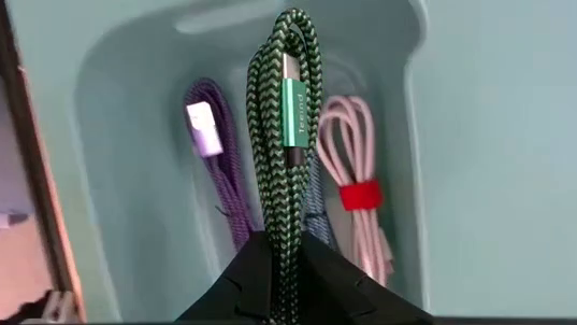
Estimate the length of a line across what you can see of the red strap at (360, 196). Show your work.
Actual size ≈ 2.1 cm
Edge pixels: (342, 201), (381, 192)
Size in pixels = sqrt((381 - 342)^2 + (201 - 192)^2) = 40 px
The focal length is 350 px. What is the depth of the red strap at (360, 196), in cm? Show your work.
Distance = focal length * actual size / size in pixels = 350 * 2.1 / 40 = 18.4 cm
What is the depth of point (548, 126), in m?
0.177
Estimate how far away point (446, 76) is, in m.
0.184
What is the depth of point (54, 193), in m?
0.261
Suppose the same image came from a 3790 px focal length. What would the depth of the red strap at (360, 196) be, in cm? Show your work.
Distance = focal length * actual size / size in pixels = 3790 * 2.1 / 40 = 199.0 cm
